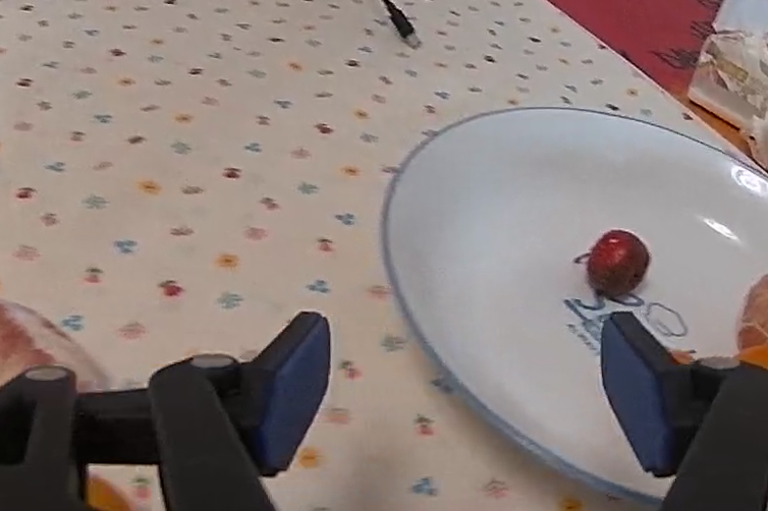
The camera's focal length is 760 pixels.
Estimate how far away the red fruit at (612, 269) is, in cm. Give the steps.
True size ≈ 2.5 cm
Opposite edges: (597, 290), (637, 236)
Size in pixels = √((637 - 597)² + (290 - 236)²) = 67 px
Depth = focal length · true size / size in pixels = 760 · 2.5 / 67 = 28.4 cm
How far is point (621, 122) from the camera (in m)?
0.338
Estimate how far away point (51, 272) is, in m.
0.229
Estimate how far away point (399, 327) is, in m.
0.255
